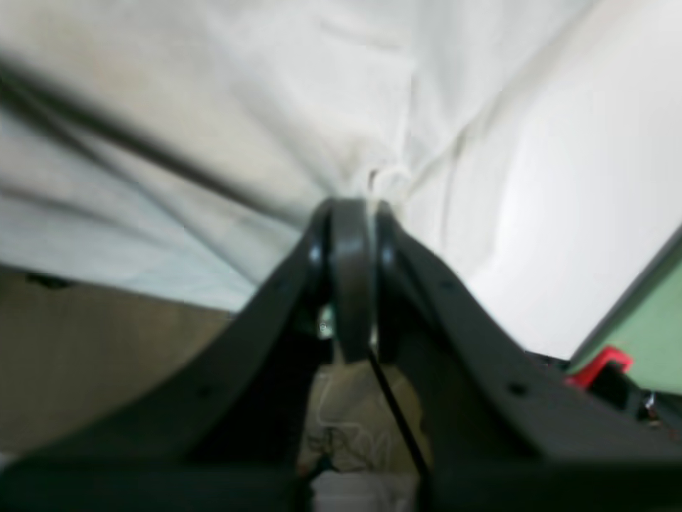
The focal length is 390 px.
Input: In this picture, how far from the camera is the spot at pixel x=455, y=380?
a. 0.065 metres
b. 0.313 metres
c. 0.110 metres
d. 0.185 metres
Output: a.
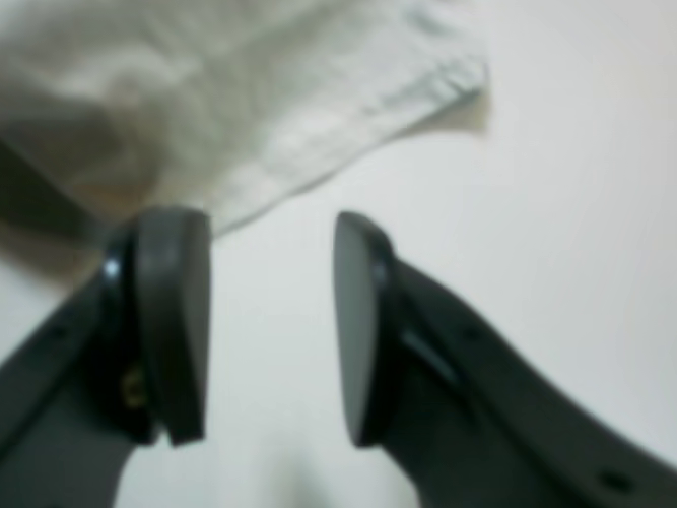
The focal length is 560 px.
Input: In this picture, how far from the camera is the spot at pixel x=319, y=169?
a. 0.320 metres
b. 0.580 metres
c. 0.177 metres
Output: c.
